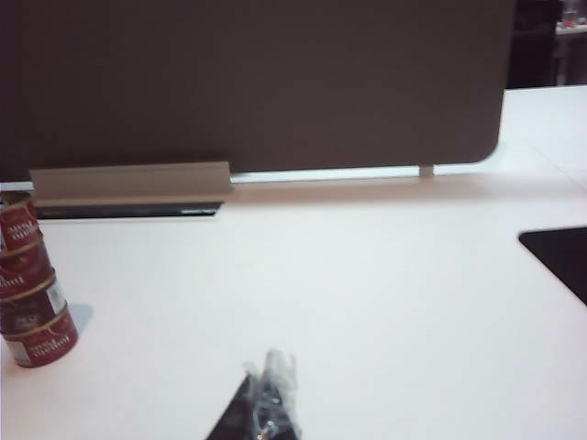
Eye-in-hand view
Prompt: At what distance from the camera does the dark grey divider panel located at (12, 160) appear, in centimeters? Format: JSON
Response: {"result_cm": 78.0}

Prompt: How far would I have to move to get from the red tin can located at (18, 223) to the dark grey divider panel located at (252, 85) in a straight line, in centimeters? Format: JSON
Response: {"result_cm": 41.4}

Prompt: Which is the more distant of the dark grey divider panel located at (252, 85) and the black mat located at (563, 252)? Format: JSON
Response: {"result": "dark grey divider panel"}

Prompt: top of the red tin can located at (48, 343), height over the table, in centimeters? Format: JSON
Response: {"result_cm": 3.1}

